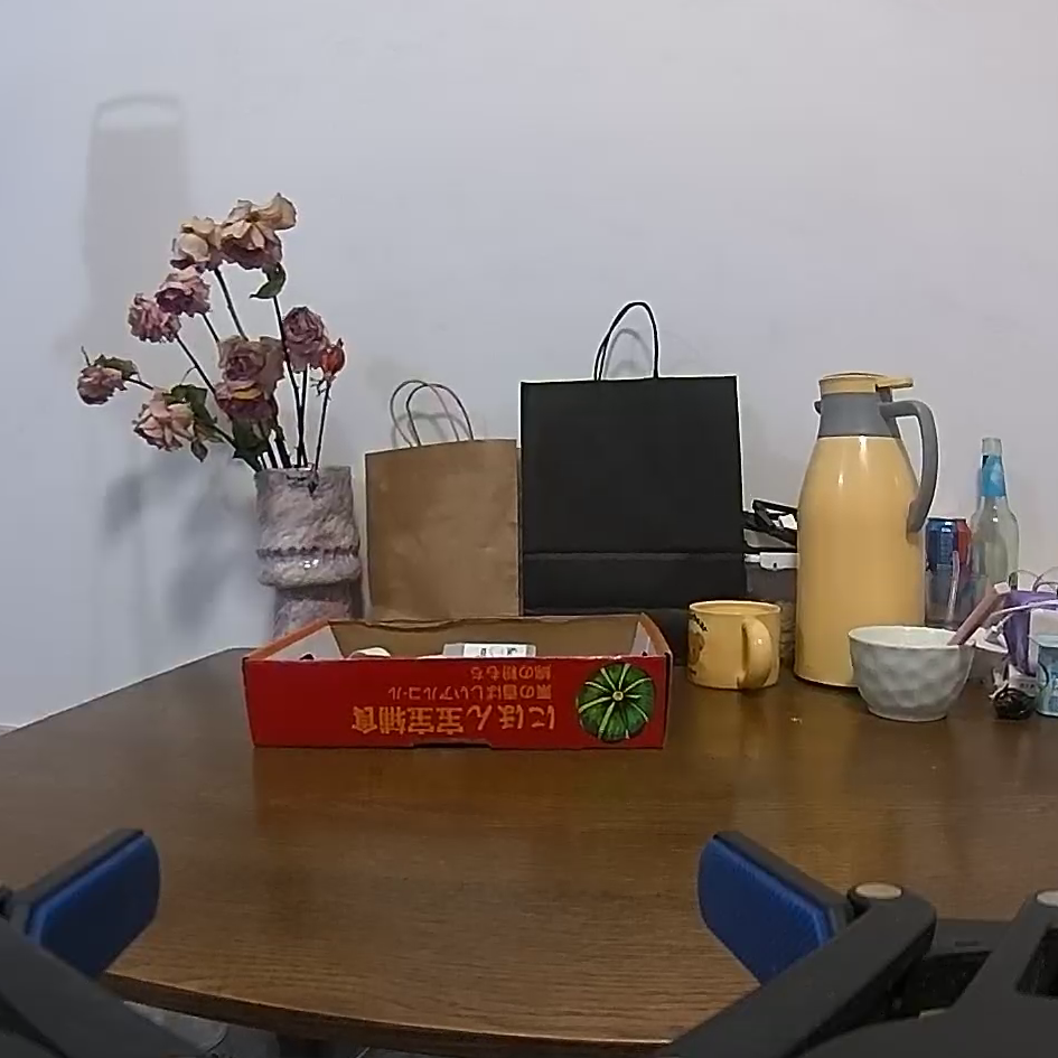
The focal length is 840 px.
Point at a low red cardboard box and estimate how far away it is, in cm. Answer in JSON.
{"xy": [458, 702], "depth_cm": 62.2}
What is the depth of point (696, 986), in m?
0.296
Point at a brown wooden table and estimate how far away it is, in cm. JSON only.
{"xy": [452, 876], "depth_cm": 41.2}
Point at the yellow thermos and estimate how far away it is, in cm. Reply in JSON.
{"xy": [867, 529], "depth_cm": 72.0}
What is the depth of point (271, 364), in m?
0.913
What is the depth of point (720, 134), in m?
0.899
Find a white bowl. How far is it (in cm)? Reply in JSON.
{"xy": [908, 671], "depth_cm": 60.5}
